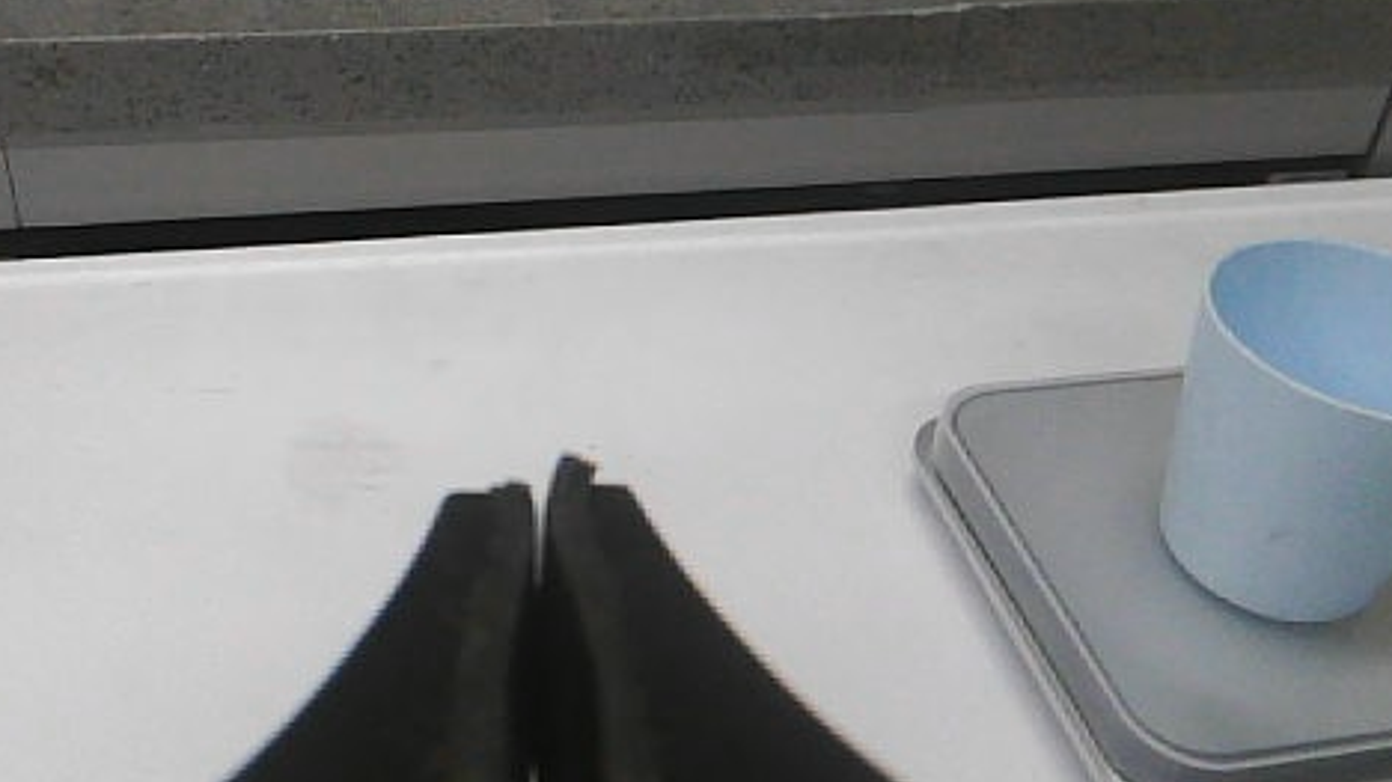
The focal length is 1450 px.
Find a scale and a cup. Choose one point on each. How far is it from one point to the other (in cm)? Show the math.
Scale: at (1289, 771), depth ≈ 36.3 cm
Cup: at (1328, 429), depth ≈ 34.2 cm
Gap across the image ≈ 8.7 cm
Depth gap = 36.3 − 34.2 = 2.1 cm
Distance = √(gap across the image² + depth gap²) = √(8.7² + 2.1²) = 8.9 cm
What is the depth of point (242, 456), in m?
0.49
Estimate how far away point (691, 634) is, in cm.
9.3
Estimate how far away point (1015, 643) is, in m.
0.43
